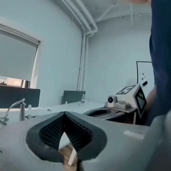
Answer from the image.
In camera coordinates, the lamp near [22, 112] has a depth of 24.2 cm.
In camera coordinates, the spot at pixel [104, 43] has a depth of 172.6 cm.
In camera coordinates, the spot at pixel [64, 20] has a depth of 103.3 cm.
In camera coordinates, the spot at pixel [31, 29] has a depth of 52.2 cm.
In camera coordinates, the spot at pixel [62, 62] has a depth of 111.7 cm.
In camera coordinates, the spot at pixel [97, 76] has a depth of 175.9 cm.
